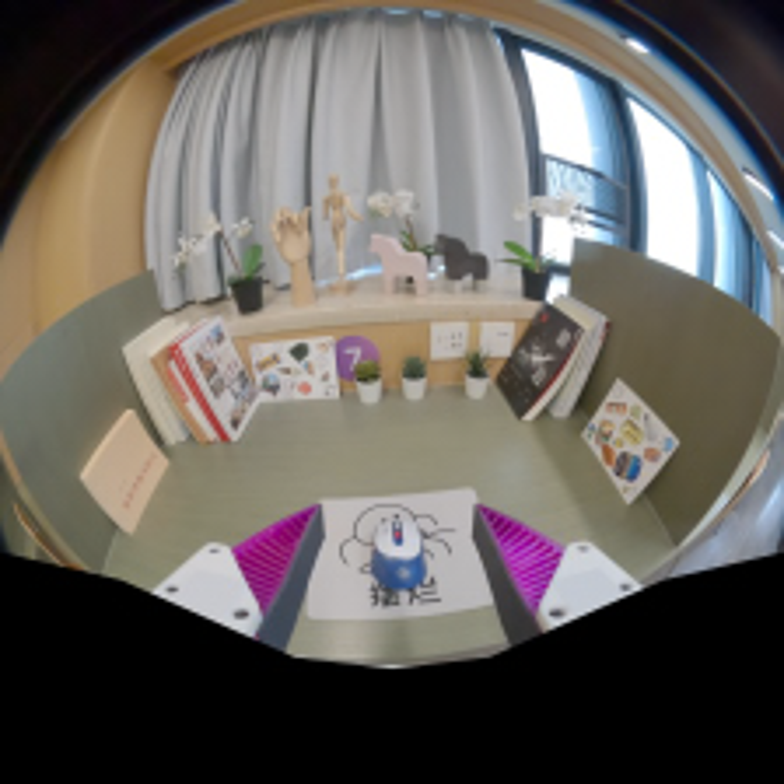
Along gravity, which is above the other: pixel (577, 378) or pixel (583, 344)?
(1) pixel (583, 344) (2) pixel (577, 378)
(1)
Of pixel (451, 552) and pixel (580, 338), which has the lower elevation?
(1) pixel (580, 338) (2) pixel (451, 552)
(2)
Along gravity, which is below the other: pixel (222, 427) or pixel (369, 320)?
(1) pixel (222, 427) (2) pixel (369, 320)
(1)
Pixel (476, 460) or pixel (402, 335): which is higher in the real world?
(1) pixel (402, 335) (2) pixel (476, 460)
(1)
